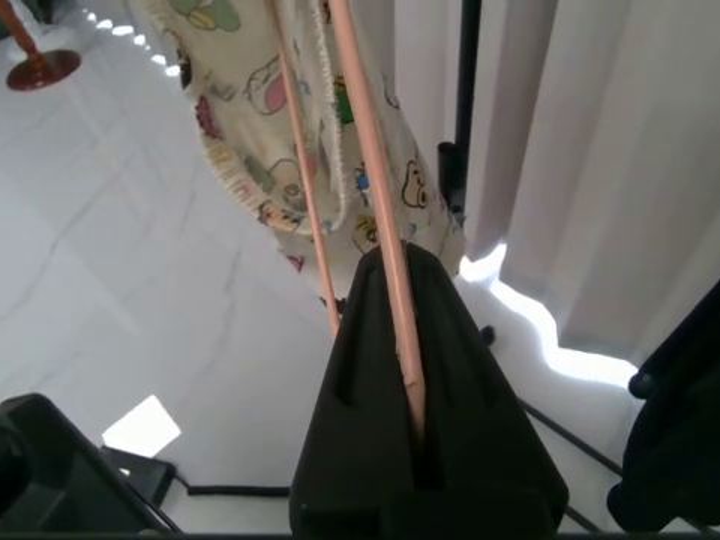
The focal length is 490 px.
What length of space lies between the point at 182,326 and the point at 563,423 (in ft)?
3.440

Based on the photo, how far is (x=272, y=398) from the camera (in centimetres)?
123.9

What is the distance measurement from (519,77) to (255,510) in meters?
1.120

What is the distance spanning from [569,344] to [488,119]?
0.589 m

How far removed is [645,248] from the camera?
1.047 m

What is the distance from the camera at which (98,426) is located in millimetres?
1261

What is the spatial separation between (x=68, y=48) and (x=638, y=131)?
9.179 feet

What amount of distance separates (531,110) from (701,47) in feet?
1.220

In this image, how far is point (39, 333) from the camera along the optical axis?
1.481 meters

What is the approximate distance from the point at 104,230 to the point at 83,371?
548mm

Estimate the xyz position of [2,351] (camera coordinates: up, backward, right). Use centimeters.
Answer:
(-25.5, -146.5, -111.5)

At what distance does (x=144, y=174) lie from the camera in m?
1.818

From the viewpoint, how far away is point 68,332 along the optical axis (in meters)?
1.465

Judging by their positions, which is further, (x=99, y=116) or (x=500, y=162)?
(x=99, y=116)

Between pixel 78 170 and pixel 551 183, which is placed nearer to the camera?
pixel 551 183

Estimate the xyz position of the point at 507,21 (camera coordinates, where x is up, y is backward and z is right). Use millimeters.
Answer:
(492, -950, 292)

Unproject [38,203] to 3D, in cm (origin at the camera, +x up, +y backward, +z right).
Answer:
(26.1, -184.3, -125.8)

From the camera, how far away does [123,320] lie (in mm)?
1454

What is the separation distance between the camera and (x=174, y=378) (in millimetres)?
1310

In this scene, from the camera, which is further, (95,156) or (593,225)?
(95,156)

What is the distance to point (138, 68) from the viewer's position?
7.436 ft
